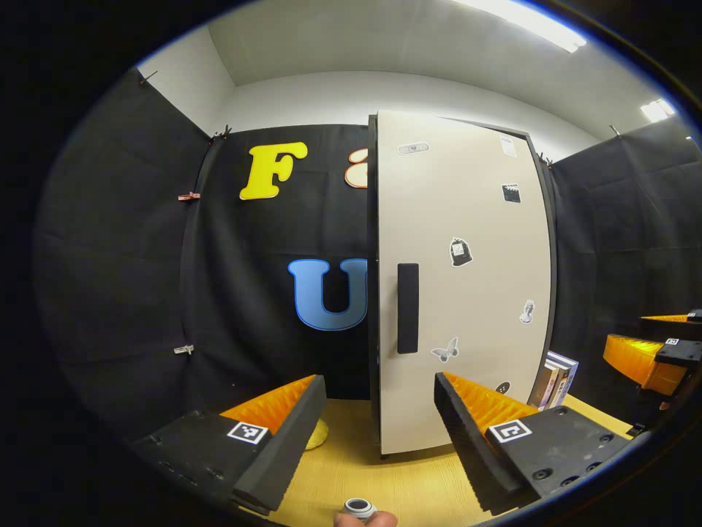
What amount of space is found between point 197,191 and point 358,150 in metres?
0.75

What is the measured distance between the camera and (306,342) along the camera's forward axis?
84.4cm

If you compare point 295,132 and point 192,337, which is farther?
point 295,132

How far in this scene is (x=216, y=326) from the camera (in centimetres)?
83.9

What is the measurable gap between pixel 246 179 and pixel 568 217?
1.52m

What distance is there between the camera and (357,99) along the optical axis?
0.91m

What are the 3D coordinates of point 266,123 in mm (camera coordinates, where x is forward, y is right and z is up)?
(905, -439, 773)

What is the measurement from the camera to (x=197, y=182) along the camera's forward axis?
2.775 ft

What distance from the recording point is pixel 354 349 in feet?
2.74

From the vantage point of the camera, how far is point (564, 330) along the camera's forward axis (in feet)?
2.18

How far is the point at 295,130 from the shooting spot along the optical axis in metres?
0.90

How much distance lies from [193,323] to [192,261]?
29.0 cm

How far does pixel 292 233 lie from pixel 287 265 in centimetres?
13.9

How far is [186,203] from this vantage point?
2.626 feet

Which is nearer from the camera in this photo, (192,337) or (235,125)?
(192,337)

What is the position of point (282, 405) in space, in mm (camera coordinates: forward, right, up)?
(111, -43, -94)

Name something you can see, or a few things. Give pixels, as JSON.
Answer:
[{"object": "bottle", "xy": [360, 506]}]
